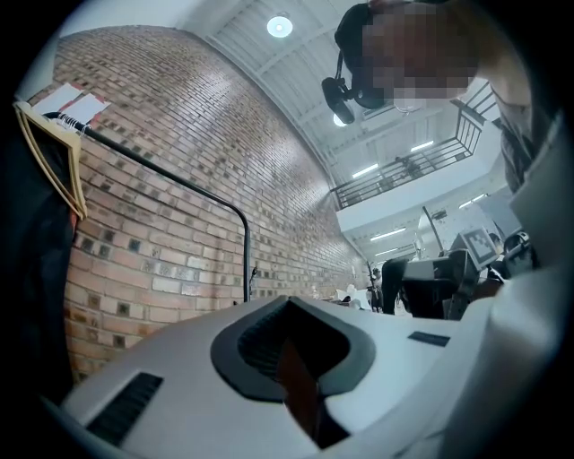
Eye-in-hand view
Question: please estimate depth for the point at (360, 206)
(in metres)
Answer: 3.59

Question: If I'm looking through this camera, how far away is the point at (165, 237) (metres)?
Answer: 0.46

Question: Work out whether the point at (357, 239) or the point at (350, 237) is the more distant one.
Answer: point at (357, 239)

